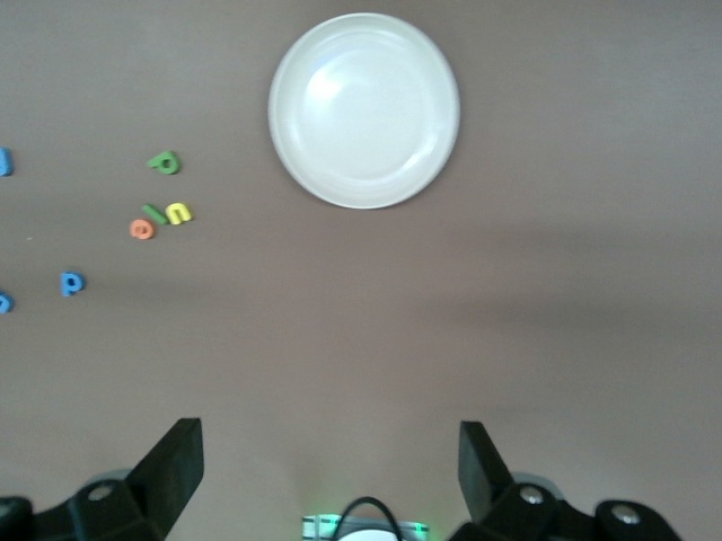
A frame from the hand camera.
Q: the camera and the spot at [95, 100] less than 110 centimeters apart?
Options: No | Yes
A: Yes
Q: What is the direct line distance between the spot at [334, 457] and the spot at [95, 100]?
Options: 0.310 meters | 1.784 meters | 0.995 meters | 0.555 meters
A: 0.555 meters
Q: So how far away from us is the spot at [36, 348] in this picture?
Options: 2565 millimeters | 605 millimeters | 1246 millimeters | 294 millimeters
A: 605 millimeters
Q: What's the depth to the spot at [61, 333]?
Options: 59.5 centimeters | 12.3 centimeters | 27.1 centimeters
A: 59.5 centimeters
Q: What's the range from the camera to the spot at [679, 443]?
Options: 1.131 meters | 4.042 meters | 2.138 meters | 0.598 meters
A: 0.598 meters
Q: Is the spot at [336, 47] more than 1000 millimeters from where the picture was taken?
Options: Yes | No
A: No
